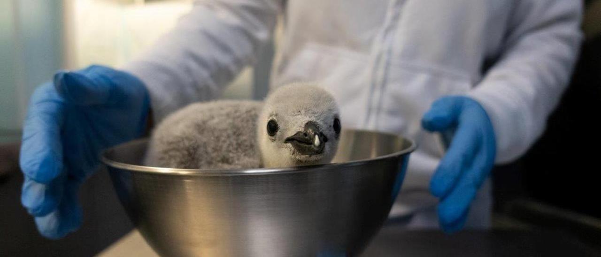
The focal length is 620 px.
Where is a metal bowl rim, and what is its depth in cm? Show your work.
Position in the image: (249, 170)
Opposite edges: (105, 163), (415, 147)
Size in the image = √((415 - 105)² + (163 - 147)²) = 310 px
Physical size ≈ 20.2 cm
Distance = focal length × physical size / size in the image = 620 × 20.2 / 310 = 40.4 cm
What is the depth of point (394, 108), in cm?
73.9
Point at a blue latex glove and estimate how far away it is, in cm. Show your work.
Position in the image: (75, 139)
Opposite edges: (35, 222), (112, 69)
Size in the image = √((112 - 35)² + (222 - 69)²) = 171 px
Physical size ≈ 15.7 cm
Distance = focal length × physical size / size in the image = 620 × 15.7 / 171 = 56.9 cm
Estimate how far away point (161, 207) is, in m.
0.429
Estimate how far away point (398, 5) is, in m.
0.735
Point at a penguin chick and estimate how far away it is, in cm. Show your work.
Position in the image: (250, 132)
Opposite edges: (150, 145), (339, 120)
Size in the image = √((339 - 150)² + (145 - 120)²) = 191 px
Physical size ≈ 15.8 cm
Distance = focal length × physical size / size in the image = 620 × 15.8 / 191 = 51.3 cm
